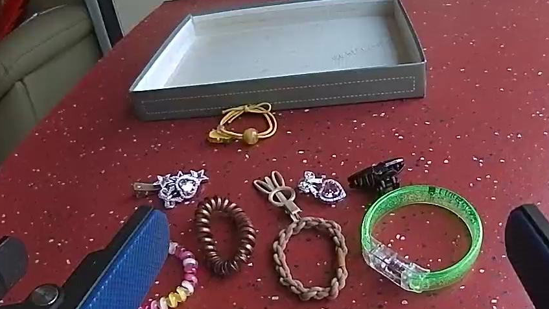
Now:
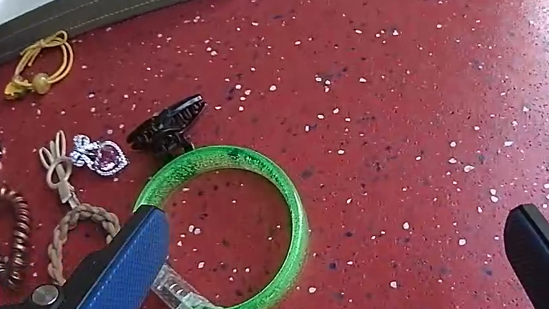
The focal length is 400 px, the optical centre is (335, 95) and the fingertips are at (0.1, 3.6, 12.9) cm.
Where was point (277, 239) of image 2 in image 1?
[458, 243]
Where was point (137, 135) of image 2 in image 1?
[355, 178]
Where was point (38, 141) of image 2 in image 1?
[250, 176]
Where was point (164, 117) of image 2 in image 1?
[380, 168]
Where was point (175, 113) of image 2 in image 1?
[388, 166]
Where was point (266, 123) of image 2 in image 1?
[444, 181]
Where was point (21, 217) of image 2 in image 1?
[246, 223]
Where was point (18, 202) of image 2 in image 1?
[239, 213]
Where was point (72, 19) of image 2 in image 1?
[270, 96]
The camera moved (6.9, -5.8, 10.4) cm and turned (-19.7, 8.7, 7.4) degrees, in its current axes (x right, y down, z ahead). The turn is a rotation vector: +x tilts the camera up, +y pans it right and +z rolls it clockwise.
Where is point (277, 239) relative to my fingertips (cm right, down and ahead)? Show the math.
Same point in image 1: (458, 243)
Lens distortion: large, but it has little effect on this depth
Corrected for the turn = (458, 243) rotated by (19.7, -8.7, -7.4) degrees = (397, 85)
Shift in y = 85 − 239 = -154 px
Pixels from centre = 85 − 95 = -10 px
Depth = (focal length × move down − pixels from centre × move ahead) ÷ shift = (400 × (-5.8) − (-10) × 10.4) ÷ (-154) = (-2320 − (-104)) ÷ (-154) = -2216 ÷ (-154) = 14.4 cm
Right of the camera ≈ -2.2 cm
Down from the camera ≈ 5.5 cm
Offset = (right, down, depth) − fingertips = (-2.2, 5.5, 14.4) − (0.1, 3.6, 12.9) = (-2.3, 1.9, 1.5) cm
Would the fingertips close on that exact spot? no
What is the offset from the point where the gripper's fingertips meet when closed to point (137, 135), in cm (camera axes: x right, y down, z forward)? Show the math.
Same point in image 1: (355, 178)
Lens distortion: too large to triangulate
Depth ≈ 17.5 cm
Right of the camera ≈ -9.5 cm
Down from the camera ≈ 1.9 cm
Offset = (right, down, depth) − fingertips = (-9.5, 1.9, 17.5) − (0.1, 3.6, 12.9) = (-9.6, -1.7, 4.6) cm
Would the fingertips close on that exact spot? no
